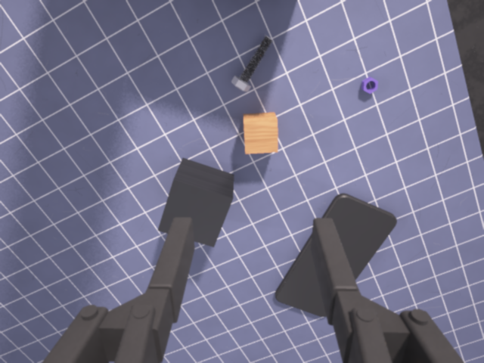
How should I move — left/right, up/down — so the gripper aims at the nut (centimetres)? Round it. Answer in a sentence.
Correction is 11 cm to the right and 2 cm up.
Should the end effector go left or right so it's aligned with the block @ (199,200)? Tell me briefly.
Left, judging by the image.
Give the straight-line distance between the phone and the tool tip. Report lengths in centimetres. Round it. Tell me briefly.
Estimated at 28 cm.
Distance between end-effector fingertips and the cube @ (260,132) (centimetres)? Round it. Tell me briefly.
Around 18 cm to the cube @ (260,132).
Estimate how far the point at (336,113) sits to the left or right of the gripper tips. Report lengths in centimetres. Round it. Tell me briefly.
Roughly 8 cm to the right for the point at (336,113).
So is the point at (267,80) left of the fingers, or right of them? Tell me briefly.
Hmm, right.
